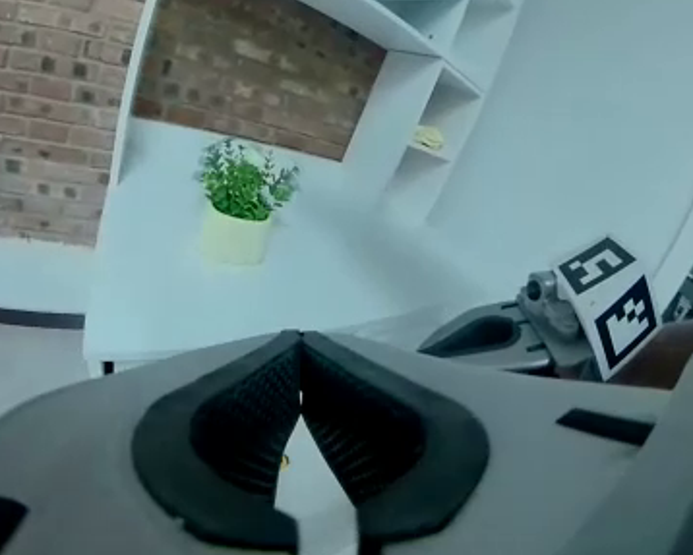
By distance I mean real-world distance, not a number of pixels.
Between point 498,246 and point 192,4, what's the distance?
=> 1335mm
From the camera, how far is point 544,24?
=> 818mm
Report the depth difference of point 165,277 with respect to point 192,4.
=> -93mm
